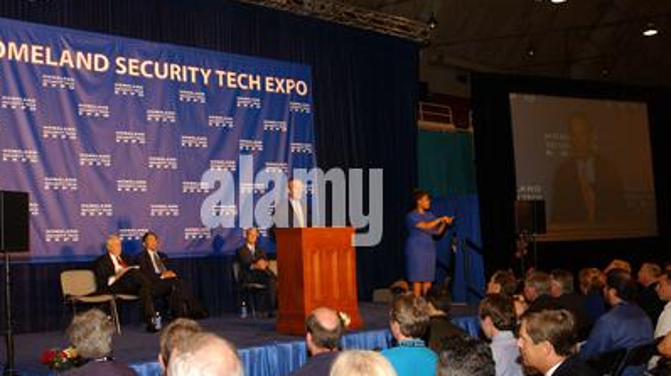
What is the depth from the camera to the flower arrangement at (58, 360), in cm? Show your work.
Edge pixels: (42, 364), (77, 352)
Actual span parallel to the image plane ≈ 22.4 cm
Apparent span = √((77 − 42)² + (364 − 352)²) = 37 px
Focal length ≈ 790 px
Distance from the camera = focal length × actual span / apparent span = 790 × 22.4 / 37 = 478.3 cm
